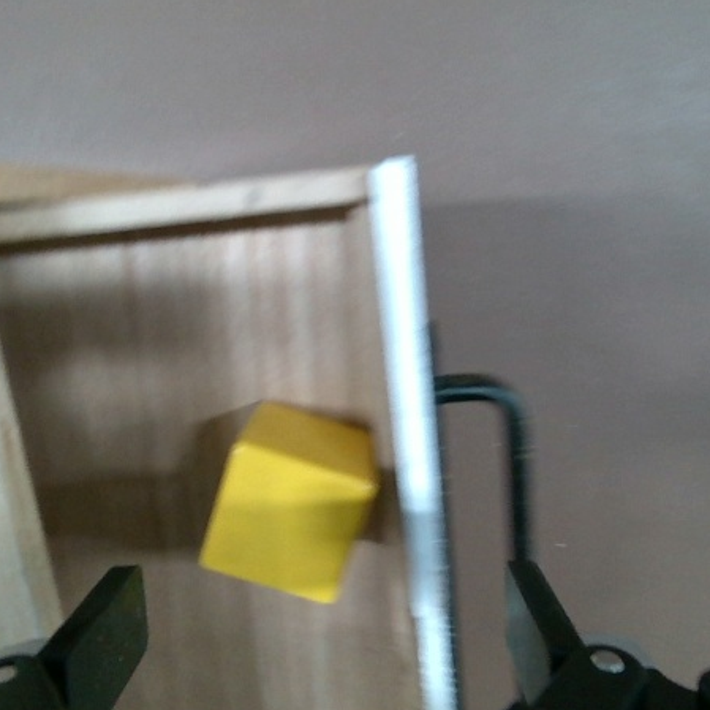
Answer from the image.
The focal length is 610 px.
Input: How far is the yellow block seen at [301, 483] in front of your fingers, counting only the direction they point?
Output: about 16 mm
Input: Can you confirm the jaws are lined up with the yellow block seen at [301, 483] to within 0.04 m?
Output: yes
